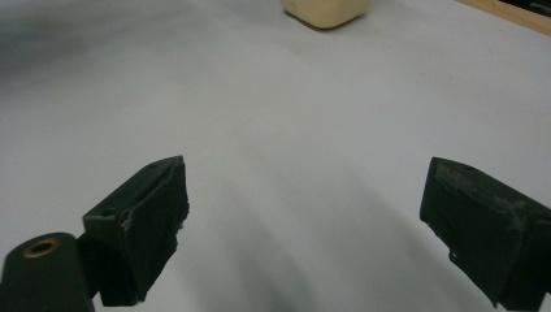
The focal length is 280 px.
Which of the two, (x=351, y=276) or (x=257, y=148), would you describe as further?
(x=257, y=148)

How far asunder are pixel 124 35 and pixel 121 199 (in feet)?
1.014

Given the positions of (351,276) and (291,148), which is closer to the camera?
(351,276)

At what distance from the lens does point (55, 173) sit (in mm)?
196

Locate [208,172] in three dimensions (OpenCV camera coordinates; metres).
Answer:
(-0.045, 0.011, 0.195)

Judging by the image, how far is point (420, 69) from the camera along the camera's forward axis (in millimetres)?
262

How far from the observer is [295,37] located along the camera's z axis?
0.300 metres

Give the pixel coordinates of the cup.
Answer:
[328,12]

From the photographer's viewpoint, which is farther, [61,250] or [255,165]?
[255,165]

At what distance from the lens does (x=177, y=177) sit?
8.5 cm

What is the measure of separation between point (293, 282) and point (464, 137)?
0.167 metres

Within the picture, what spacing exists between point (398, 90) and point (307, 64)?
0.283 feet

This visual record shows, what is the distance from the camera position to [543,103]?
231 millimetres

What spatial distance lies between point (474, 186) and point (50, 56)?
37.0 centimetres

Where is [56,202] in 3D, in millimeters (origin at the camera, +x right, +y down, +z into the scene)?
(-142, 30, 182)

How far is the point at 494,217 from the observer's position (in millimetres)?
67

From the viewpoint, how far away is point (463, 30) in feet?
0.997

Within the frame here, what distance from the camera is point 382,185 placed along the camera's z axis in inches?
7.33
